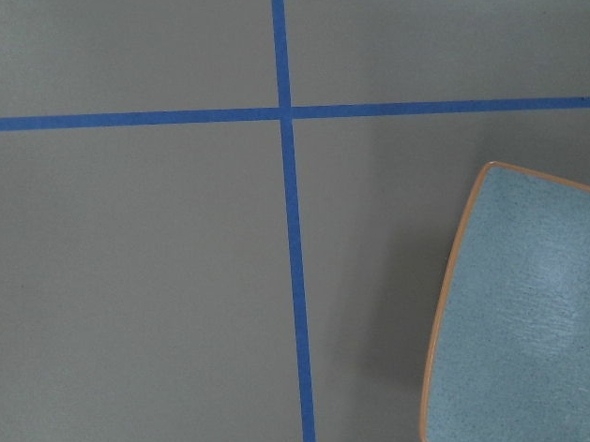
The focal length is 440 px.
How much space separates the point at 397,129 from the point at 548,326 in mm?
196

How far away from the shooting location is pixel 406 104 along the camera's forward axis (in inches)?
14.46

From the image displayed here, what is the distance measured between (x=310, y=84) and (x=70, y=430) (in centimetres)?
32.9

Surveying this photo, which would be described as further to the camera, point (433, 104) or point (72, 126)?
point (433, 104)

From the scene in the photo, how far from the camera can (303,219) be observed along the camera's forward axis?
355mm

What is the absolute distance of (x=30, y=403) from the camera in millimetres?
327

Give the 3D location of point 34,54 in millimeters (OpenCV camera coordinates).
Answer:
(-199, -127, 332)

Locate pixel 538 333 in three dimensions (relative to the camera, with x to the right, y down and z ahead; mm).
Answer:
(190, 88, 338)

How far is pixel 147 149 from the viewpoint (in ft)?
1.118

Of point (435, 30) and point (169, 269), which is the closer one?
point (169, 269)

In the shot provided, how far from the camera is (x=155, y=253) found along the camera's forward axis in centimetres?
34.0

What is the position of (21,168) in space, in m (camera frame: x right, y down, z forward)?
(-0.207, -0.040, 0.329)

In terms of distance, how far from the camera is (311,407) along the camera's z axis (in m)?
0.353

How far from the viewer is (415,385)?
36.3 cm

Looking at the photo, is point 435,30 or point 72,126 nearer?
point 72,126

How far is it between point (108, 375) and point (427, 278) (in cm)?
26.6

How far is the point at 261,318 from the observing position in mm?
349

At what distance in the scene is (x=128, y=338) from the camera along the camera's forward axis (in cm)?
33.6

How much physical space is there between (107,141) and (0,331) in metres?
0.164

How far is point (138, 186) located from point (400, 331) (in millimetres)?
242

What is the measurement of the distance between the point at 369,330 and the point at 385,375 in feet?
0.133
